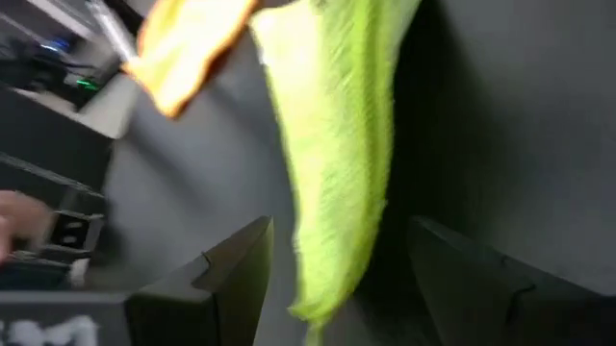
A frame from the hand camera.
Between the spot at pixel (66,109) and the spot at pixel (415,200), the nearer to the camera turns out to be the spot at pixel (415,200).
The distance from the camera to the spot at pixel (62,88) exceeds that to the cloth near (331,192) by 553 millimeters.
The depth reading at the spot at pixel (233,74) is 336 millimeters.
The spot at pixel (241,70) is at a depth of 330 millimeters.
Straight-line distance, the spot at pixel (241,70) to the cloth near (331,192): 270 millimeters.
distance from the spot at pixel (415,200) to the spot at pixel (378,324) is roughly 61 millimeters
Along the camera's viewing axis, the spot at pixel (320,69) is 92 millimeters out.
